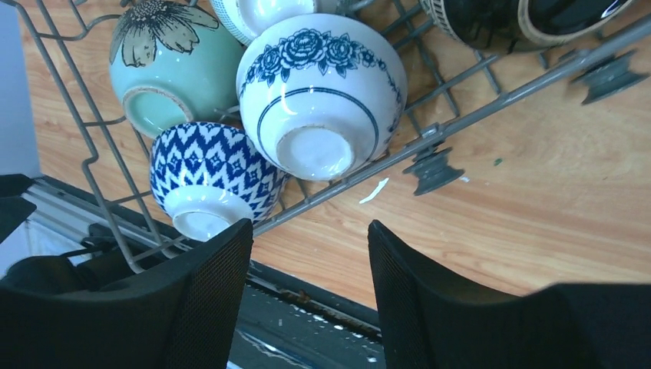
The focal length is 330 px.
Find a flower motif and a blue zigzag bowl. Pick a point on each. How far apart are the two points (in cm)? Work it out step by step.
Flower motif: at (159, 21), depth ~ 23.3 cm
Blue zigzag bowl: at (216, 182), depth ~ 23.8 cm
Difference in the image plane ~ 12.1 cm
Depth difference = 23.8 - 23.3 = 0.5 cm
Total distance = sqrt(difference in the image plane**2 + depth difference**2) = sqrt(12.1**2 + 0.5**2) = 12.1 cm
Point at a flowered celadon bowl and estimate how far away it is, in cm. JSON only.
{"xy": [177, 53], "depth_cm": 23.2}
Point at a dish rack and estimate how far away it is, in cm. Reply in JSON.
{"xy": [599, 55], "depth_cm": 13.4}
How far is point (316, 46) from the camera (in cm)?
18.0
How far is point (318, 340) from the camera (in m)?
0.341
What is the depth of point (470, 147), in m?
0.238
